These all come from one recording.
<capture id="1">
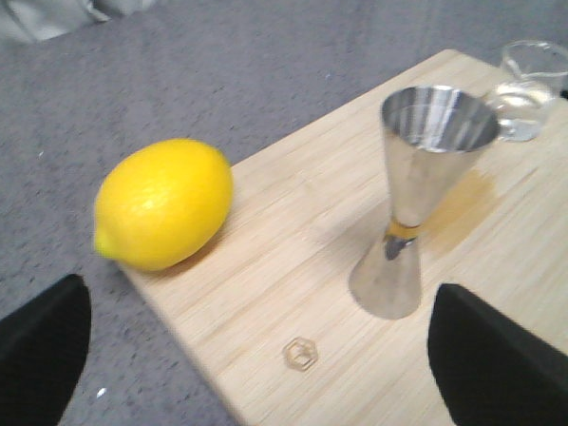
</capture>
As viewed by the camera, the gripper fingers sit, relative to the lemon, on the right.
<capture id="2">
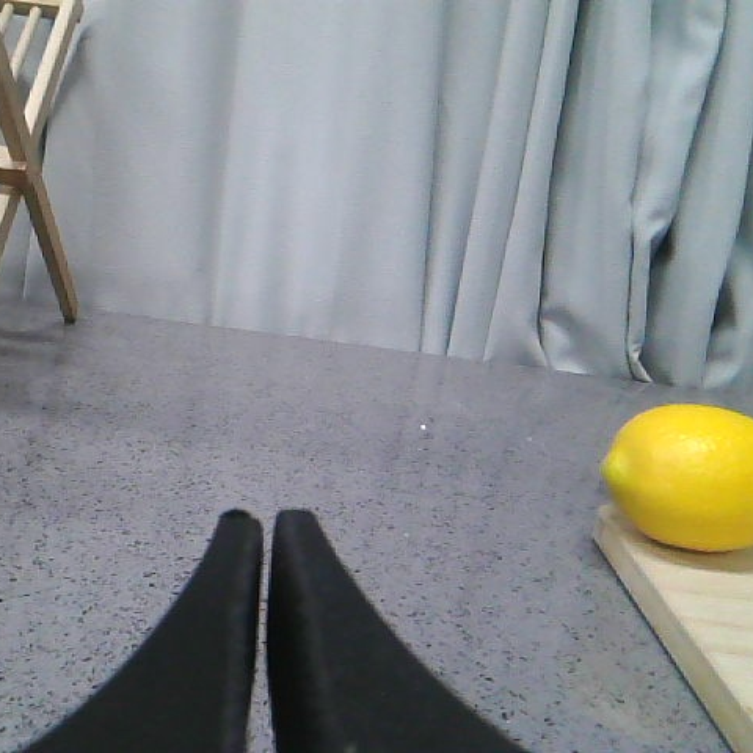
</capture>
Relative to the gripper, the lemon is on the right.
